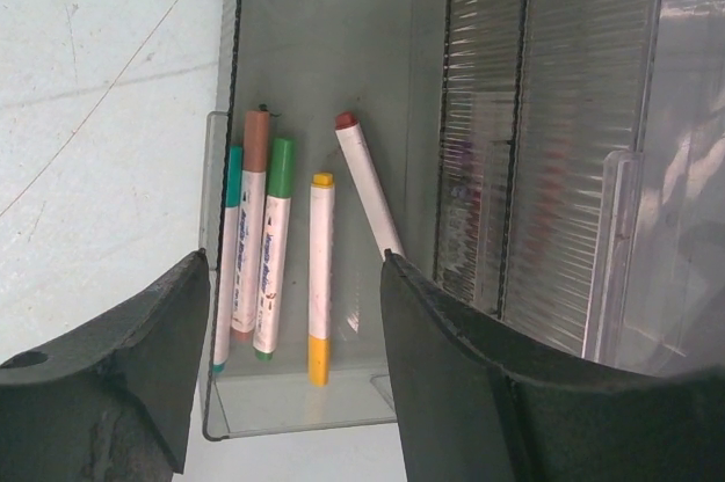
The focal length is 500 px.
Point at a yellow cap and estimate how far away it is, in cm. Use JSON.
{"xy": [318, 343], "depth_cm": 29.0}
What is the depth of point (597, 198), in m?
0.143
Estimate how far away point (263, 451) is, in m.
0.305
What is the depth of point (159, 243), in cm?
26.3
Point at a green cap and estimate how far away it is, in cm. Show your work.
Pixel: (283, 162)
Edge pixels: (278, 197), (284, 138)
Size in the image = √((284 − 278)² + (197 − 138)²) = 59 px
True size ≈ 3.0 cm
Distance = focal length × true size / size in the image = 500 × 3.0 / 59 = 25.4 cm
